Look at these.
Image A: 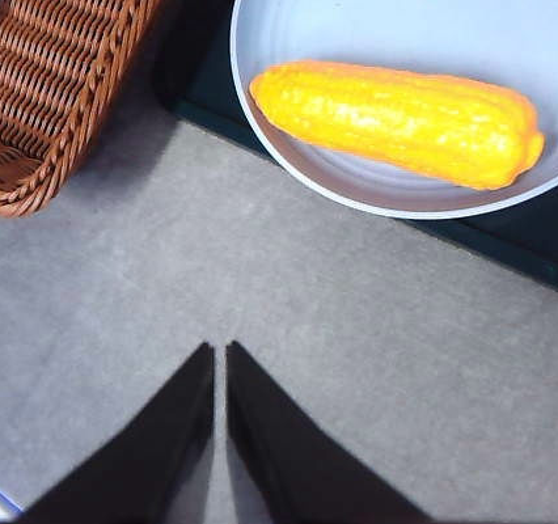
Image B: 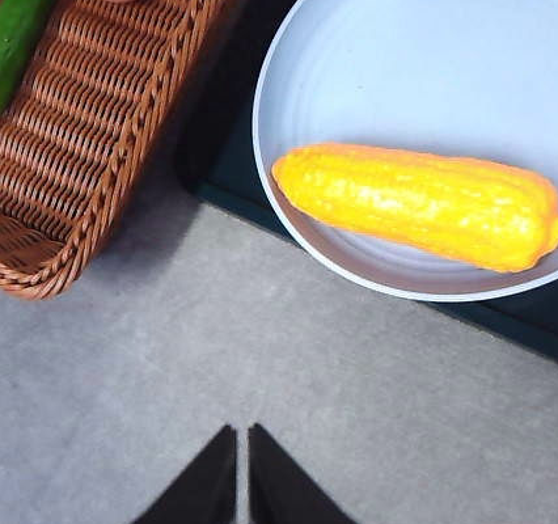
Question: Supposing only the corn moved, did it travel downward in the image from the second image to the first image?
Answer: No.

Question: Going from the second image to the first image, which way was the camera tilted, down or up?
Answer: Down.

